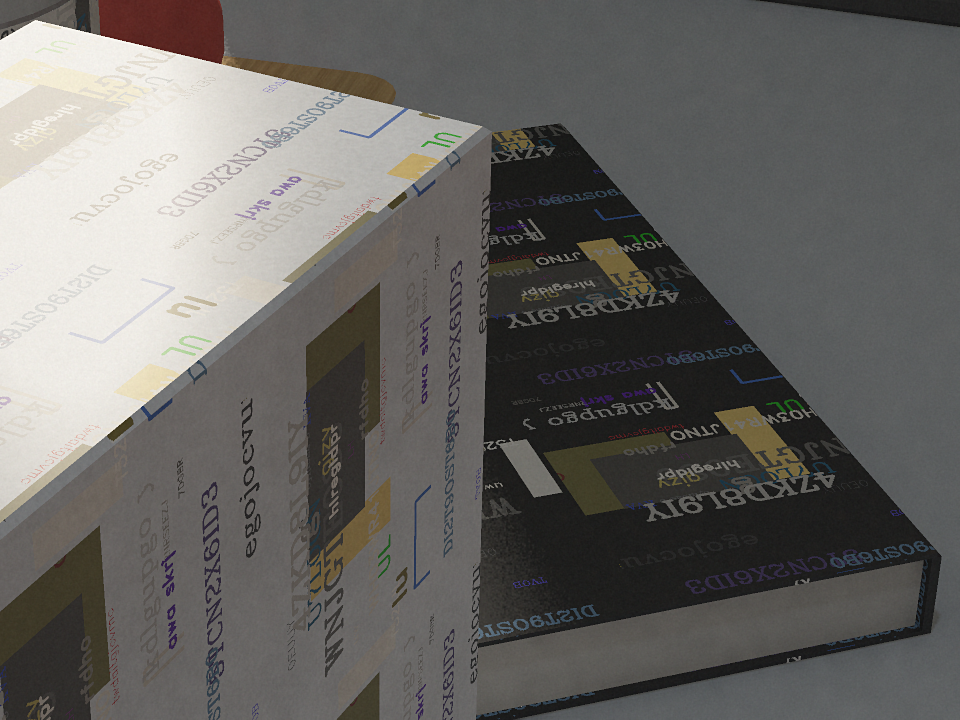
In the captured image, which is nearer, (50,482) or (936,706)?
(50,482)

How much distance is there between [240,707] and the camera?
262 mm

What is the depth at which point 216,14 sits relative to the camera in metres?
0.624

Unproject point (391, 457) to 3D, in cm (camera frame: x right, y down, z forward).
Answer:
(-1.0, 1.1, 28.1)

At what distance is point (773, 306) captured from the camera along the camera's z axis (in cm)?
57.9

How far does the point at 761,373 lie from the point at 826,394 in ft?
0.117

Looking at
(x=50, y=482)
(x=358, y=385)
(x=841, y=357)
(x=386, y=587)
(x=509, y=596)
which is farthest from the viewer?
(x=841, y=357)

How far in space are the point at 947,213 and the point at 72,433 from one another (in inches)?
16.91

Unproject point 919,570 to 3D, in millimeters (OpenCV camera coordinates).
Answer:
(83, 40, 463)

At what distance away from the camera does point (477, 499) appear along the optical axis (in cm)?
30.8

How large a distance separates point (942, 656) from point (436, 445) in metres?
0.200

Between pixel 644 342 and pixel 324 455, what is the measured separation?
265mm

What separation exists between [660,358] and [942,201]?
14.1 centimetres

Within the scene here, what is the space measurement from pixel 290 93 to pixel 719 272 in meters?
0.314

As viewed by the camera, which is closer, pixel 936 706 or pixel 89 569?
pixel 89 569

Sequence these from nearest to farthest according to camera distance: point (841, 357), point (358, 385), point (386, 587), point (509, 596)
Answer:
1. point (358, 385)
2. point (386, 587)
3. point (509, 596)
4. point (841, 357)

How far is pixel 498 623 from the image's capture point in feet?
1.436

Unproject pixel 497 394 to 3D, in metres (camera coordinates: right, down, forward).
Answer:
(0.004, 0.007, 0.505)

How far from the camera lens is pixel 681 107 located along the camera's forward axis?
67.4 cm

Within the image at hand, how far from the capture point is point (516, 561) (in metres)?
0.454

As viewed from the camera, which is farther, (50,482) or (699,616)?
(699,616)

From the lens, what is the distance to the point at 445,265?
0.281 meters

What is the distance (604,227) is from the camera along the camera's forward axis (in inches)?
22.44
